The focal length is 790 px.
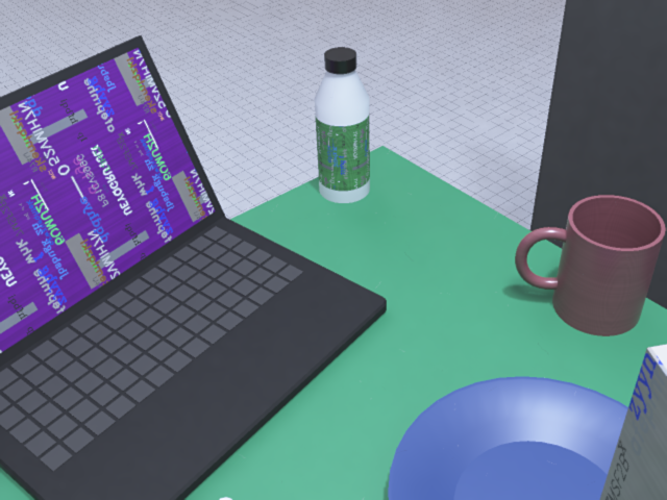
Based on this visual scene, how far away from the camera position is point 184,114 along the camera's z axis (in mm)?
2756

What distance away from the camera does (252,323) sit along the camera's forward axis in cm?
64.8

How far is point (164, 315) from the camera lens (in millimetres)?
660

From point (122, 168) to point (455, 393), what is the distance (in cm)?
34.7

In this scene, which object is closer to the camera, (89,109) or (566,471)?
(566,471)

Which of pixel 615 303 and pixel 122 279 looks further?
pixel 122 279

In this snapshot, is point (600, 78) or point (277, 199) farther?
point (600, 78)

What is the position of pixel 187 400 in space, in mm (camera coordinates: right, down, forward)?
(-109, 112, 587)

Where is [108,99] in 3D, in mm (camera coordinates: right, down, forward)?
(-194, -130, 680)

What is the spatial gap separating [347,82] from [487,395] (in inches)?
12.48

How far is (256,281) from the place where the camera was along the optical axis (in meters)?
0.687

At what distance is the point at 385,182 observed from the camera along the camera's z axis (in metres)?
0.822

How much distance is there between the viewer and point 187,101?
2826mm

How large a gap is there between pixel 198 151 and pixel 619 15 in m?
1.797

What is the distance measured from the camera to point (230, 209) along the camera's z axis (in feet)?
7.553

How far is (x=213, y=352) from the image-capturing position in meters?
0.624

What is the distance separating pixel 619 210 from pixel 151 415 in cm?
40.3
